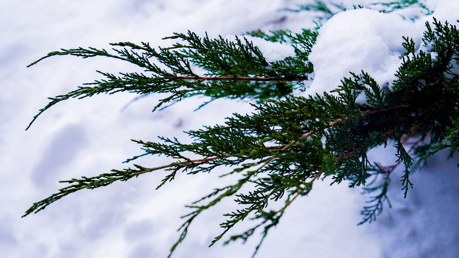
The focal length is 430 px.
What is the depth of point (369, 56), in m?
0.360
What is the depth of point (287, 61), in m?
0.406
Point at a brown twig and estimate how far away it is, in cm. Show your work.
Location: (239, 79)
Edges: (165, 77), (307, 79)
Apparent span = sqrt((307 - 165)^2 + (79 - 77)^2) = 142 px
Physical span: about 12.8 cm
Depth = focal length * physical span / apparent span = 430 * 12.8 / 142 = 38.8 cm
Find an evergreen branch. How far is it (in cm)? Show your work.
Location: (103, 181)
Edges: (22, 216), (217, 157)
Apparent span = sqrt((217 - 22)^2 + (216 - 157)^2) = 204 px
Physical span: about 15.4 cm
Depth = focal length * physical span / apparent span = 430 * 15.4 / 204 = 32.5 cm
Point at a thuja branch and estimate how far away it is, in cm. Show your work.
Location: (179, 68)
Edges: (28, 65), (310, 65)
Apparent span = 310 - 28 = 282 px
Physical span: about 24.3 cm
Depth = focal length * physical span / apparent span = 430 * 24.3 / 282 = 37.1 cm
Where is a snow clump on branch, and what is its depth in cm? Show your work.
Location: (359, 48)
Edges: (314, 66), (414, 25)
Apparent span = sqrt((414 - 314)^2 + (66 - 25)^2) = 108 px
Physical span: about 9.2 cm
Depth = focal length * physical span / apparent span = 430 * 9.2 / 108 = 36.6 cm
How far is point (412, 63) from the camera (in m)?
0.337
